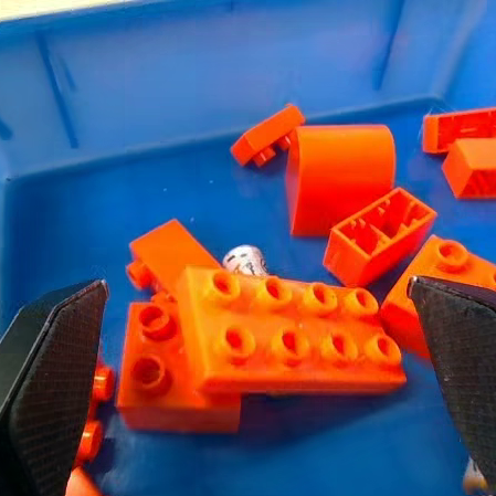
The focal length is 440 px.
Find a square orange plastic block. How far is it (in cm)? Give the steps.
Pixel: (378, 236)
Edge pixels: (330, 270), (424, 204)
Apparent span = √((424 - 330)² + (270 - 204)²) = 115 px
Physical span ≈ 4.0 cm
Depth = focal length · physical span / apparent span = 440 · 4.0 / 115 = 15.3 cm
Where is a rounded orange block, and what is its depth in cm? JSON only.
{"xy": [341, 165], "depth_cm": 15.9}
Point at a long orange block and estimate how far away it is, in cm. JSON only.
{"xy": [159, 398], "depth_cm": 11.5}
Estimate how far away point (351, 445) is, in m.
0.13
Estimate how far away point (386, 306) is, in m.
0.13
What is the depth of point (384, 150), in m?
0.16
